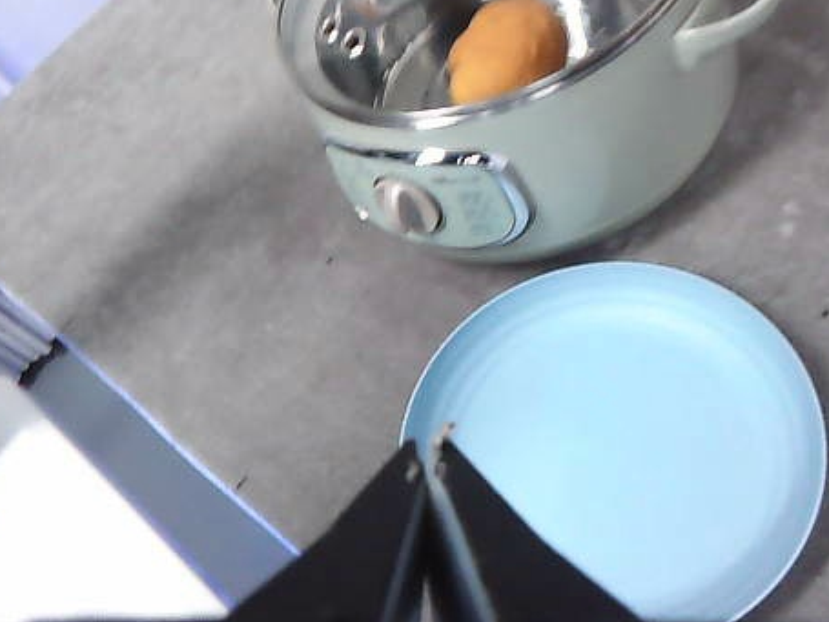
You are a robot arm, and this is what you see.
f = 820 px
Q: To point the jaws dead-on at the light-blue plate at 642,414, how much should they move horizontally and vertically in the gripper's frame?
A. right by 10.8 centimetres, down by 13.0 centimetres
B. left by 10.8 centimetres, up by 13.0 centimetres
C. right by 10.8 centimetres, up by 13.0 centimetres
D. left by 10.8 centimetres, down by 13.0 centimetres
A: A
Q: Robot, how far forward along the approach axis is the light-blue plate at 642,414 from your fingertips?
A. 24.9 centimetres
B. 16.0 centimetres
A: A
